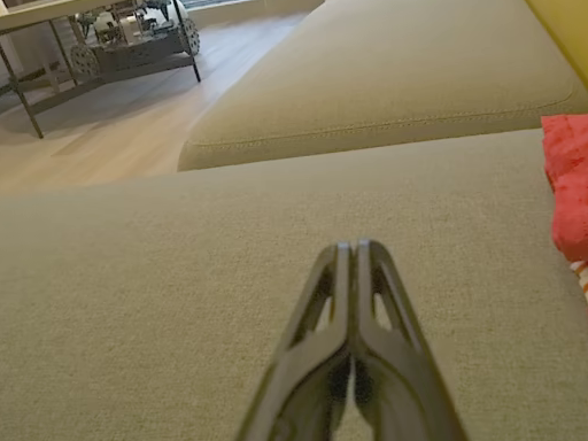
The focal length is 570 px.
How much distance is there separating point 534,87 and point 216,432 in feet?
1.941

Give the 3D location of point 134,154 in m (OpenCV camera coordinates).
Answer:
(-0.511, -0.215, 1.882)

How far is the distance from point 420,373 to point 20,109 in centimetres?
310.3

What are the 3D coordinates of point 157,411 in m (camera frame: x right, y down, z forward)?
(-0.064, 0.091, 0.278)

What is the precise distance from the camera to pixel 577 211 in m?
0.262

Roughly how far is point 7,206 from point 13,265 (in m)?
0.171

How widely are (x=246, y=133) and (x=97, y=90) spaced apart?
2.361 metres

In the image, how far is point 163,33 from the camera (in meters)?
3.094

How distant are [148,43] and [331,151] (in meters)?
2.577

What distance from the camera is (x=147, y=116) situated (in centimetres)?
226.0

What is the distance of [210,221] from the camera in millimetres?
435

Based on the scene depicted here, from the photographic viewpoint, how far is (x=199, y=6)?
4.238 meters

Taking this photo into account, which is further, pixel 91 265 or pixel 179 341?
pixel 91 265

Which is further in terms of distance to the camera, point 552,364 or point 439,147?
point 439,147

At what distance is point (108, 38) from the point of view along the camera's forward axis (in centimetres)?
315.3

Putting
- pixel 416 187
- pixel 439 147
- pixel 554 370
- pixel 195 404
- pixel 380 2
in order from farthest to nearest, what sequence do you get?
pixel 380 2 > pixel 439 147 > pixel 416 187 > pixel 195 404 > pixel 554 370

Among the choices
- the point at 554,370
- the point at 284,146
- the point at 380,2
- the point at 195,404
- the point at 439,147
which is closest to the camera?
the point at 554,370

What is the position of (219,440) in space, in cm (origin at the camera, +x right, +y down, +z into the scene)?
(-3.2, 9.7, 25.5)

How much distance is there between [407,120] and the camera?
684 millimetres

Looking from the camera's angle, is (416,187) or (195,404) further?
(416,187)

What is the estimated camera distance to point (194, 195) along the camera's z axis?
490 mm

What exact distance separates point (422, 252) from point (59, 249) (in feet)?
0.940

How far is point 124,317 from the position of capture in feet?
1.145
